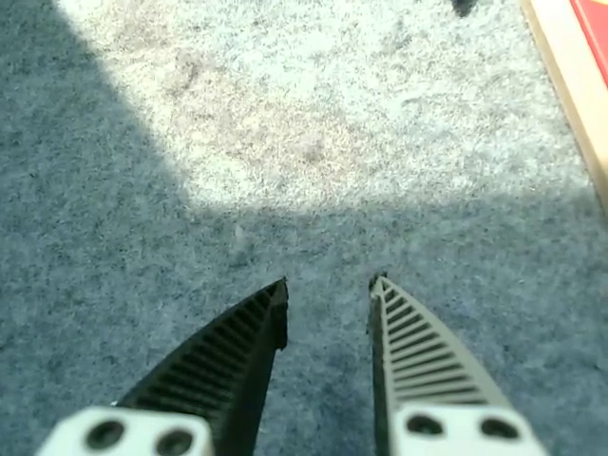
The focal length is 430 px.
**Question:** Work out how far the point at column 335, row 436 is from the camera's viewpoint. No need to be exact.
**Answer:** 14 centimetres

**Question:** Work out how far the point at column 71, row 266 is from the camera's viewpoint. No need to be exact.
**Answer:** 18 centimetres

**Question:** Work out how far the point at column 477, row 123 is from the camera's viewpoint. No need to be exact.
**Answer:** 15 centimetres

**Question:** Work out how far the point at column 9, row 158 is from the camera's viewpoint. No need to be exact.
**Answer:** 20 centimetres

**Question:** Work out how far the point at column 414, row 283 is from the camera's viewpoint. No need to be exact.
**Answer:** 14 centimetres

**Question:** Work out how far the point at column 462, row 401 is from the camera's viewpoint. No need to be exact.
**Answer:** 8 centimetres

